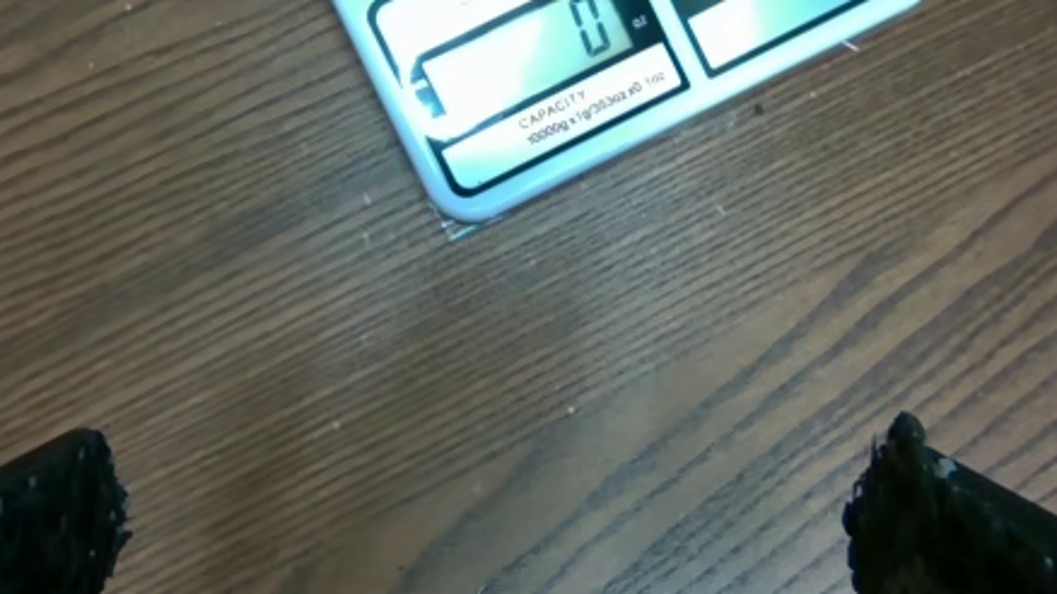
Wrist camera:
how far away is the display at <471, 80> from the camera in this shot
I need it in cm.
The display at <471, 80> has a depth from the camera of 20.2cm.
Can the hand, opened 3cm, get around the display at <471, 80>?
yes
The display at <471, 80> — real length? I need it in cm.
At its longest, the display at <471, 80> measures roughly 5.7cm.
